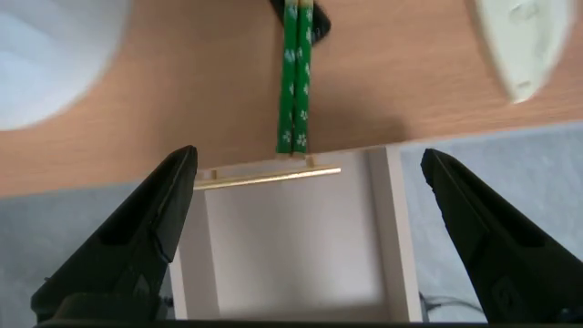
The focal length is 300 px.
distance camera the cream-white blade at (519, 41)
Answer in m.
The cream-white blade at (519, 41) sits about 0.165 meters away.

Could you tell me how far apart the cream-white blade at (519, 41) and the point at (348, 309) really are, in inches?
Around 21.1 inches.

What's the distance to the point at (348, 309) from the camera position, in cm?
Roughly 57.2 centimeters from the viewpoint.

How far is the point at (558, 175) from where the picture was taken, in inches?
Depth: 35.5 inches.

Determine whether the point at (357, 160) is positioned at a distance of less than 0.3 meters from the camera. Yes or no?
no

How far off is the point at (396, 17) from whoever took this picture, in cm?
17.3 centimeters from the camera.

